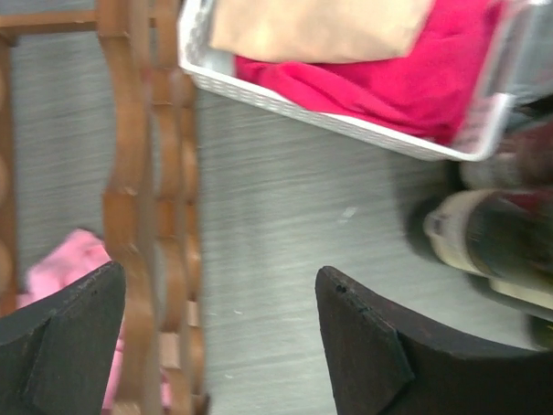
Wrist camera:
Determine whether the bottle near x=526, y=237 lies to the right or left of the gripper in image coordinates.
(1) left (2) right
(2)
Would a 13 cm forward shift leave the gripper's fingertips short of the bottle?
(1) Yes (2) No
(2)
